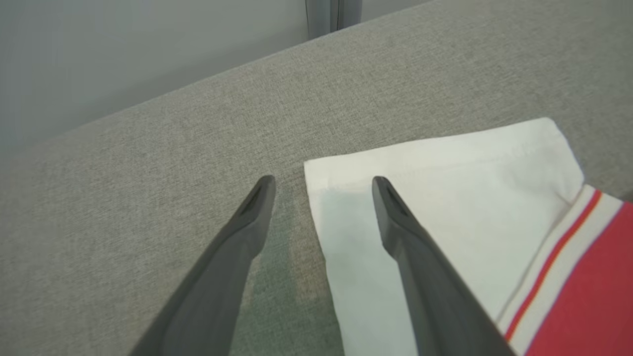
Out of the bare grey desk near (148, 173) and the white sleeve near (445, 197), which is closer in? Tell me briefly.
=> The white sleeve, it seems.
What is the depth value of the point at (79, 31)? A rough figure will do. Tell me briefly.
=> Roughly 29 centimetres from the viewpoint.
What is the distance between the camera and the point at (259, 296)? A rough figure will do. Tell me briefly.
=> Maybe 11 centimetres.
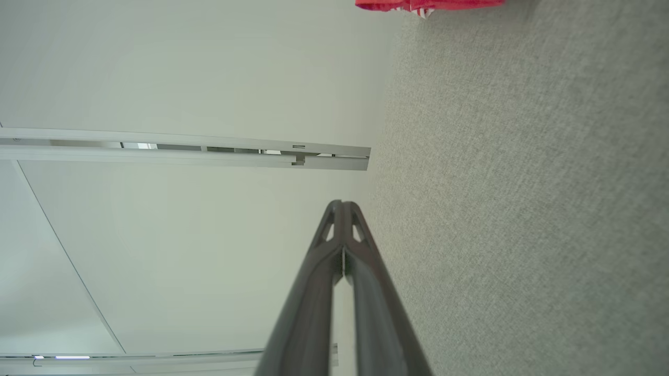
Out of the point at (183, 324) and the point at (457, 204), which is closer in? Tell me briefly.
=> The point at (457, 204), it seems.
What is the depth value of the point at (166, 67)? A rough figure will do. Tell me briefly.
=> Roughly 60 centimetres from the viewpoint.
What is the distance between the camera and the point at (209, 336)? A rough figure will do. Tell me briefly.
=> Maybe 107 centimetres.
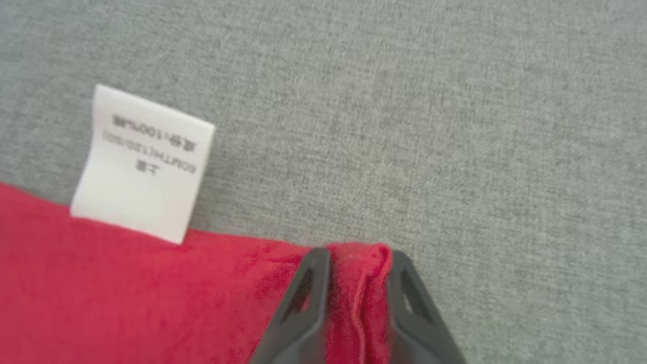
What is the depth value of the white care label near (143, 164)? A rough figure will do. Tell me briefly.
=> Roughly 10 centimetres from the viewpoint.
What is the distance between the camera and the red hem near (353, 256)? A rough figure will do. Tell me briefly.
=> Maybe 10 centimetres.
